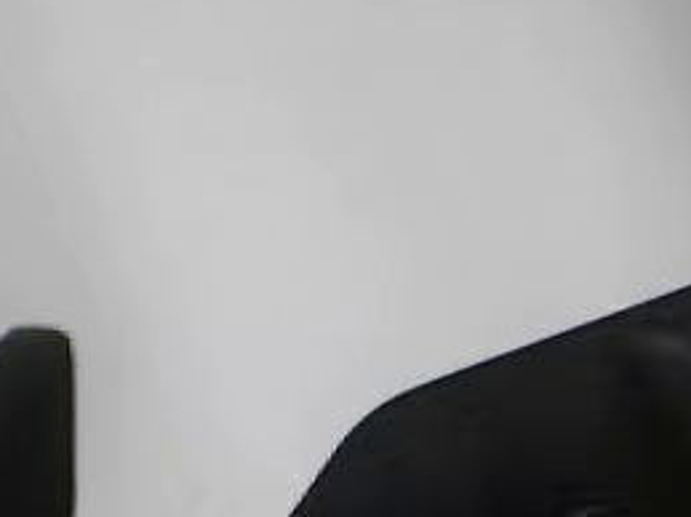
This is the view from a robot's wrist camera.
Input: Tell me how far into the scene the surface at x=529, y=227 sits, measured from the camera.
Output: 362 mm
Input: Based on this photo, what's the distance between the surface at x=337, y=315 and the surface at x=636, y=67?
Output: 117 mm
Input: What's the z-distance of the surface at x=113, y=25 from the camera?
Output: 353 mm
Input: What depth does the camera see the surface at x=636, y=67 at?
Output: 381 mm
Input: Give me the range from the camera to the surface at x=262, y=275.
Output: 345 mm
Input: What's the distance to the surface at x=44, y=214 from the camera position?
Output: 338 mm
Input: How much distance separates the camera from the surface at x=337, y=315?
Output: 346 mm
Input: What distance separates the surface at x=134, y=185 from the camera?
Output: 344 mm
